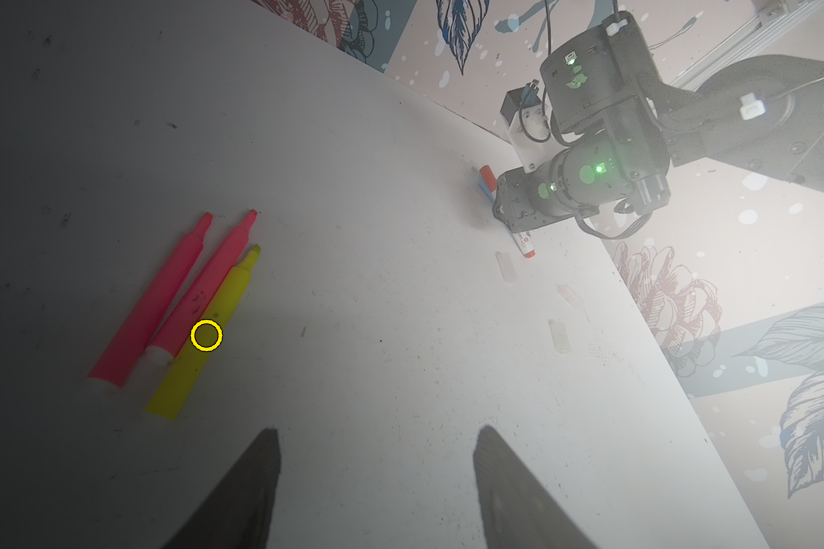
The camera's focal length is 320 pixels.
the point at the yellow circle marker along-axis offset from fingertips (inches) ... 4
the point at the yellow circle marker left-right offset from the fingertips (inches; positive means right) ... -4
